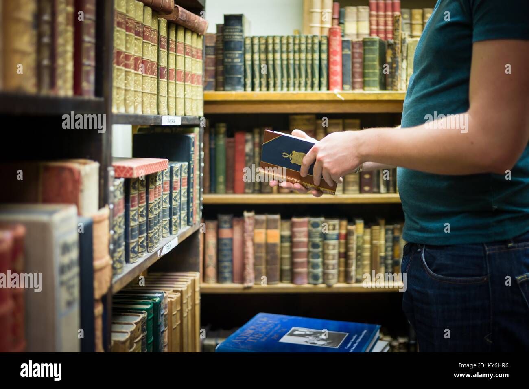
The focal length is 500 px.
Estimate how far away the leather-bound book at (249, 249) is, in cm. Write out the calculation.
Endpoints: (248, 211), (248, 287)
Real size ≈ 32.2 cm
Size in pixels = 287 − 211 = 76 px
Depth = focal length × real size / size in pixels = 500 × 32.2 / 76 = 211.8 cm
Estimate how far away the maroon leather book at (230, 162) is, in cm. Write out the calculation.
Endpoints: (230, 137), (230, 193)
Real size ≈ 24.6 cm
Size in pixels = 193 − 137 = 56 px
Depth = focal length × real size / size in pixels = 500 × 24.6 / 56 = 219.6 cm
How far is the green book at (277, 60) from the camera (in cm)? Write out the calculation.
Endpoints: (277, 36), (277, 91)
Real size ≈ 23.0 cm
Size in pixels = 91 − 36 = 55 px
Depth = focal length × real size / size in pixels = 500 × 23.0 / 55 = 209.1 cm
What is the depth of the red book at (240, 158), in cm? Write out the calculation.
Endpoints: (240, 131), (239, 193)
Real size ≈ 27.1 cm
Size in pixels = √((240 − 239)² + (193 − 131)²) = 62 px
Depth = focal length × real size / size in pixels = 500 × 27.1 / 62 = 218.5 cm
